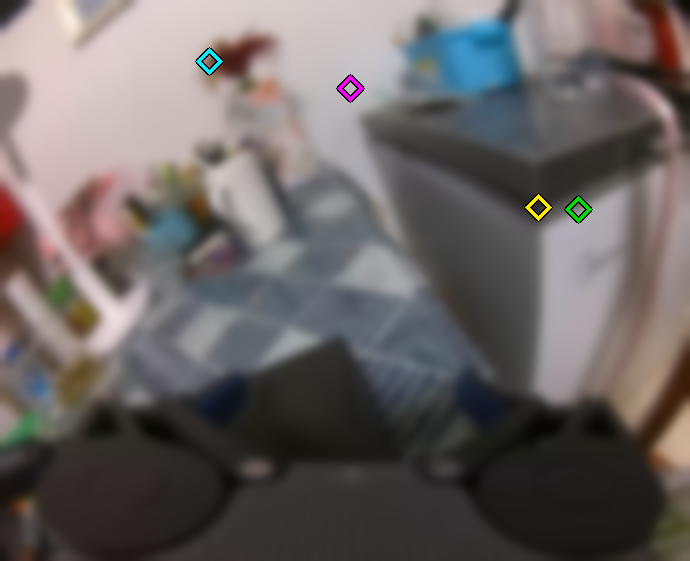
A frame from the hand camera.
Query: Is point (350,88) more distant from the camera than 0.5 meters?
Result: Yes
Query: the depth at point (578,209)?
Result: 0.232 meters
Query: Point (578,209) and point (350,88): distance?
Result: 0.576 meters
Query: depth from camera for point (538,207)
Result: 0.229 meters
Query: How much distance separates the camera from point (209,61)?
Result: 0.422 meters
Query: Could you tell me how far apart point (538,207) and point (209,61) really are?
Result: 0.571 meters
